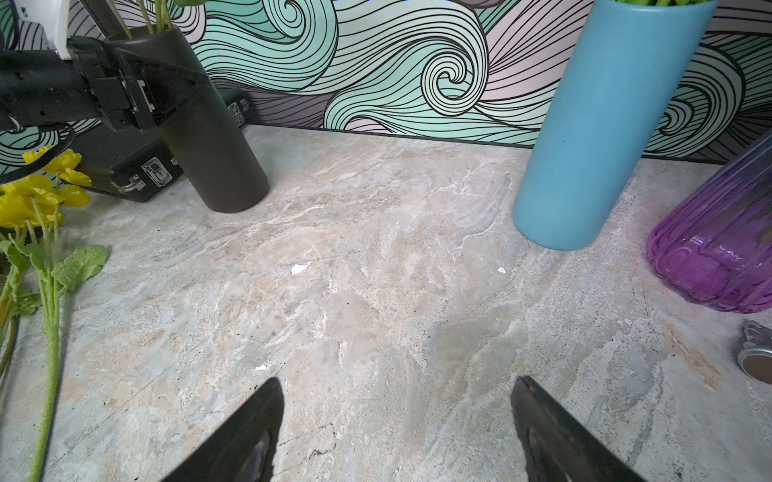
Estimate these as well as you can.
1. On the horizontal interval spanning the centers of the blue vase near 606,125 and the black vase near 218,167, which end, right or left, is the black vase near 218,167 at?
Left
2. Which side of the blue vase near 606,125 would I tap, left or right as seen in the image, to move it farther from the black vase near 218,167?
Left
